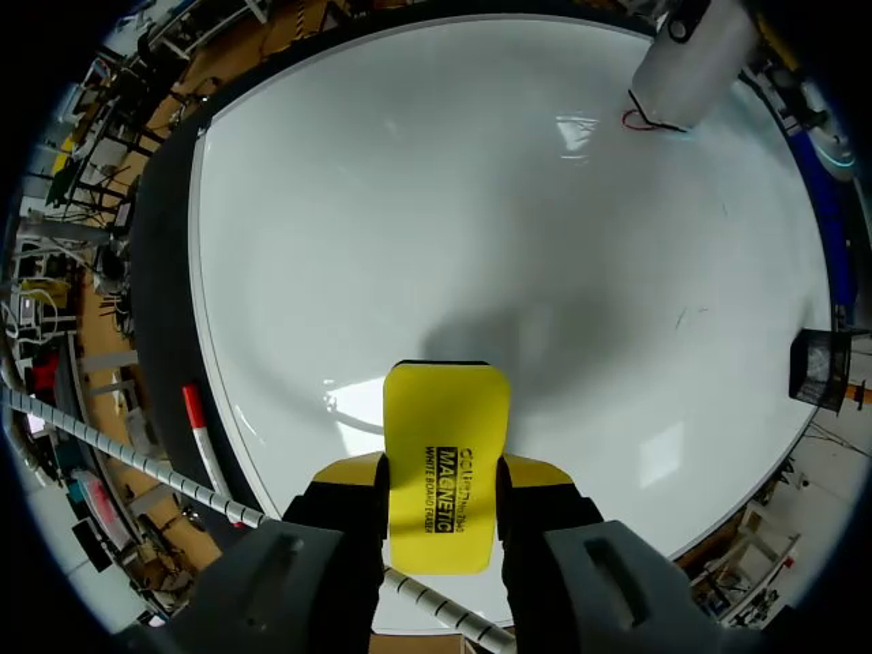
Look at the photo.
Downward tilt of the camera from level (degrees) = 85
